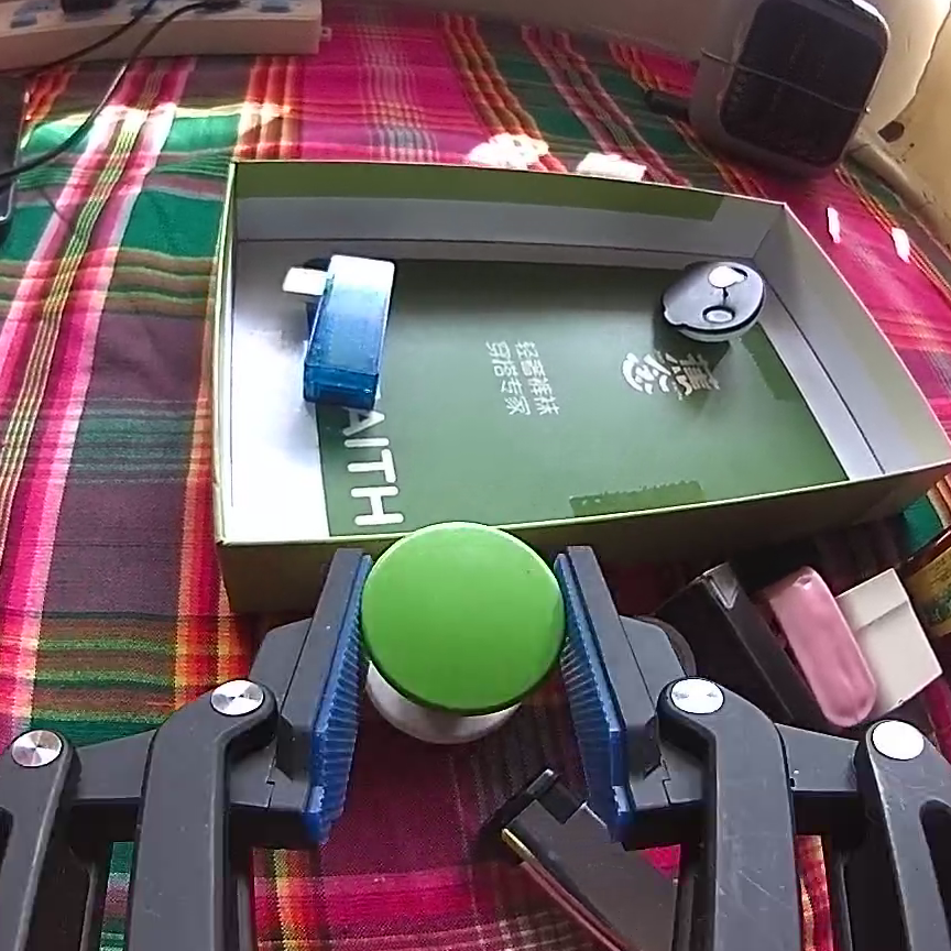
**Moving the pink case at (805, 610) horizontally to reach the cloth at (10, 521): right or left?**
Left

**How should the green lid at (462, 610) be displaced, using the camera's left/right, up/down and forward/back directions, so that it sits where the green box at (543, 406) is?**
2.7 cm right / 2.9 cm up / 11.5 cm forward

**which way does the green box at (543, 406) move in the image to get to the pink case at (805, 610), up or down?**
Down

**Moving the cloth at (10, 521) so it sits at the green lid: farther from the camera, or closer to the camera?**
Closer

**to bring the pink case at (805, 610) to the green lid, closer to camera or farther from camera?**
Closer

**Is the green lid too broad to fit between fingers with a 1.6 cm opening?**
Yes

